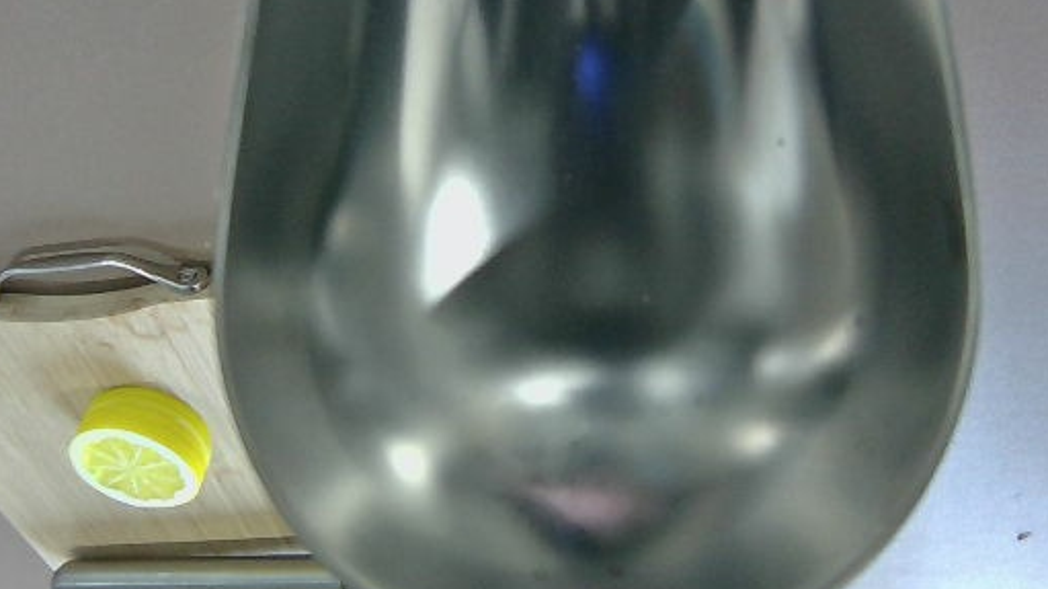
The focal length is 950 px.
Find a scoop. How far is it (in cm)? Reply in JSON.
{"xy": [595, 249], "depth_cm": 10.6}
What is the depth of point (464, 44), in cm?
11.7
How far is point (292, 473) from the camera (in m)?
0.096
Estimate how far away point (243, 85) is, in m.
0.121
